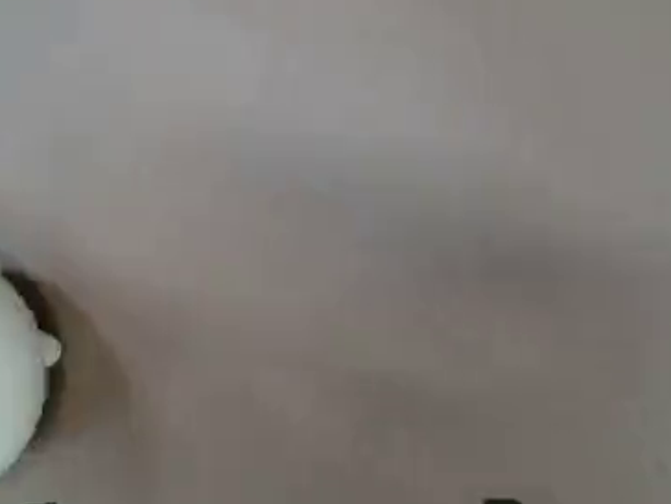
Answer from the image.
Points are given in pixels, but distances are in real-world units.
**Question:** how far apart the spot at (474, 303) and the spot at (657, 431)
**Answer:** about 10.4 centimeters

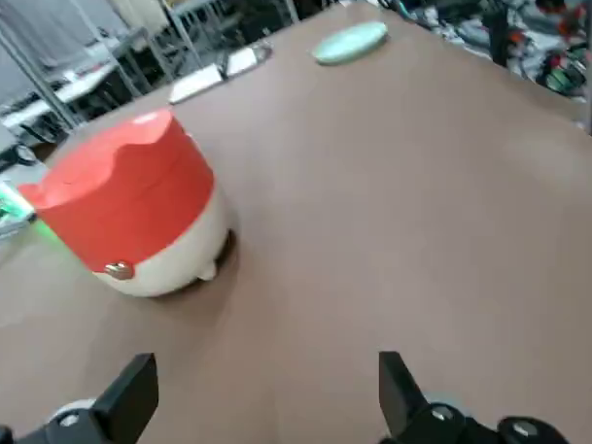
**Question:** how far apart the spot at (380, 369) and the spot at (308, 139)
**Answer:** about 51.6 centimeters

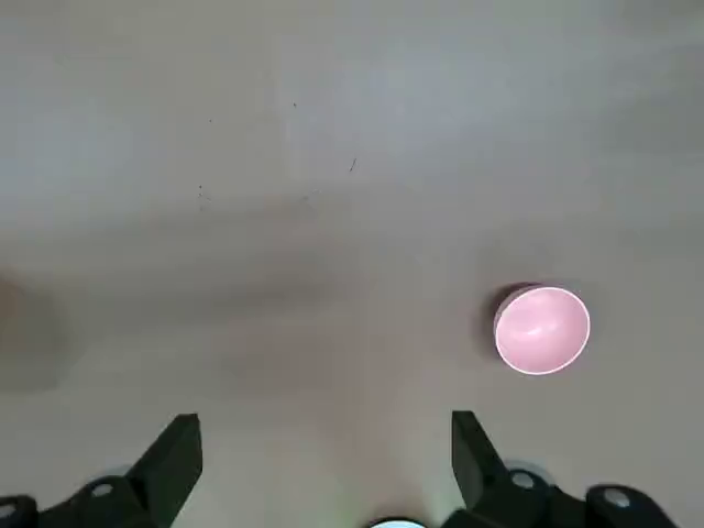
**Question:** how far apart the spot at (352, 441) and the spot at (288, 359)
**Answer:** about 15.9 centimeters

